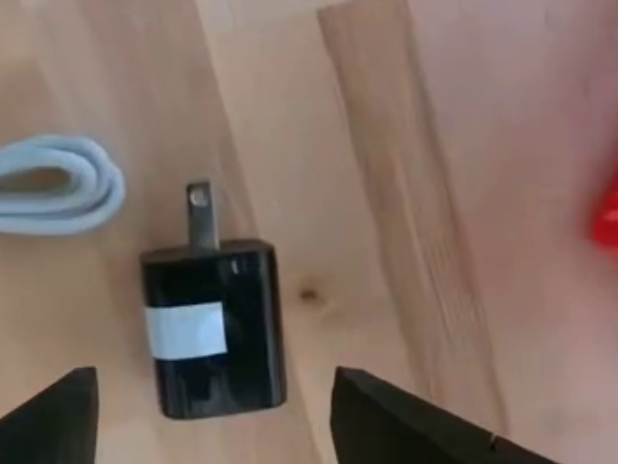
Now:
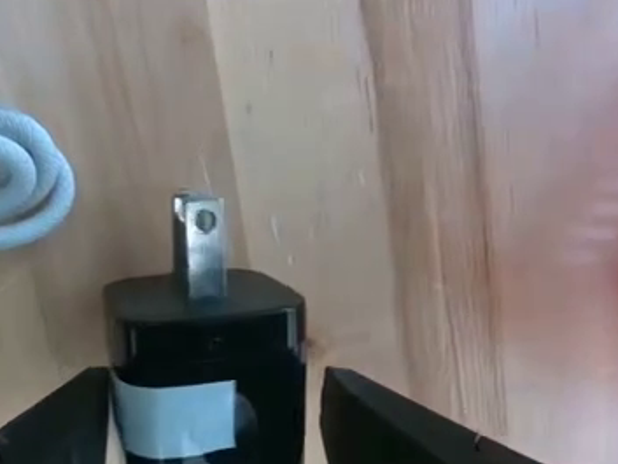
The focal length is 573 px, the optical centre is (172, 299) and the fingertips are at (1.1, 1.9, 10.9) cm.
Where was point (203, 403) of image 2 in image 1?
[200, 319]
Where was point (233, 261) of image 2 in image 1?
[245, 233]
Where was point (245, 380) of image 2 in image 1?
[230, 301]
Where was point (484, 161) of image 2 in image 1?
[440, 143]
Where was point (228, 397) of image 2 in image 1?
[218, 314]
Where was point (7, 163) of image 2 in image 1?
[78, 173]
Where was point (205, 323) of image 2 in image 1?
[199, 259]
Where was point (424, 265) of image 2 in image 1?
[401, 228]
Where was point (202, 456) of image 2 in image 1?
[202, 358]
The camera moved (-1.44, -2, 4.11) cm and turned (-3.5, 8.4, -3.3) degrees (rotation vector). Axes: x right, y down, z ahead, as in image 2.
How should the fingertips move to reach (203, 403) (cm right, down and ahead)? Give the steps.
Same point in image 1: (200, 319)
Lens distortion: small
Without the rotation = (200, 319) rotated by (3.5, -8.4, 3.3) degrees = (116, 283)
Shift in y = 283 - 403 = -120 px
Pixels from centre = 283 - 299 = -16 px
Depth = (focal length * move down - pixels from centre * move ahead) / shift = (573 * (-2) - (-16) * 4.11) / (-120) = (-1146 - (-65.76)) / (-120) = -1080.24 / (-120) = 9.0 cm
Right of the camera = (x - centre x) * depth / focal length = (203 - 172) * 9.0 / 573 = 0.5 cm
Down from the camera = (y - centre y) * depth / focal length = (403 - 299) * 9.0 / 573 = 1.6 cm
From the fingertips = (right, down, depth) - fingertips = (0.5, 1.6, 9.0) - (1.1, 1.9, 10.9) = (-0.6, -0.3, -1.9) cm
Is that point where the fingertips would close? yes
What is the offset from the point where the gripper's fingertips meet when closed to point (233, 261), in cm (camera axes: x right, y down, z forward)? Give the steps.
Same point in image 1: (245, 233)
Lens distortion: small
Without the rotation = (245, 233) rotated by (3.5, -8.4, 3.3) degrees = (166, 200)
Shift in x = 166 - 233 = -67 px
Pixels from centre = 166 - 172 = -6 px
Depth = (focal length * move right - pixels from centre * move ahead) / shift = (573 * (-1.44) - (-6) * 4.11) / (-67) = (-825.12 - (-24.66)) / (-67) = -800.46 / (-67) = 11.9 cm
Right of the camera = (x - centre x) * depth / focal length = (233 - 172) * 11.9 / 573 = 1.3 cm
Down from the camera = (y - centre y) * depth / focal length = (261 - 299) * 11.9 / 573 = -0.8 cm
From the fingertips = (right, down, depth) - fingertips = (1.3, -0.8, 11.9) - (1.1, 1.9, 10.9) = (0.2, -2.7, 1.0) cm
Is that point where the fingertips would close? no
